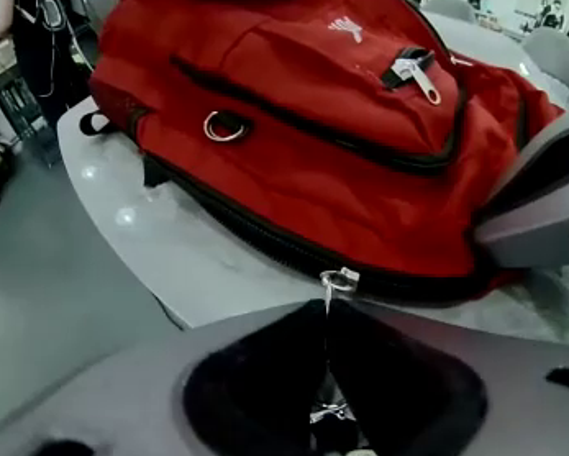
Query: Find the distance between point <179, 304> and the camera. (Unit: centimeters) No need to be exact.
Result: About 13 centimeters from the camera.
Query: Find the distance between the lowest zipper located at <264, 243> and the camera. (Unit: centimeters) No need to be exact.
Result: About 13 centimeters from the camera.
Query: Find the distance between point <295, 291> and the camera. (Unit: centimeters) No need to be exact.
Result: About 13 centimeters from the camera.
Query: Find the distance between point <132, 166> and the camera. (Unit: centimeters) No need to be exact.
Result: About 19 centimeters from the camera.
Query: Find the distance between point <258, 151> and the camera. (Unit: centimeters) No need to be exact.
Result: About 15 centimeters from the camera.
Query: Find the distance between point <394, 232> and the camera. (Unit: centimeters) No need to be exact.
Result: About 12 centimeters from the camera.
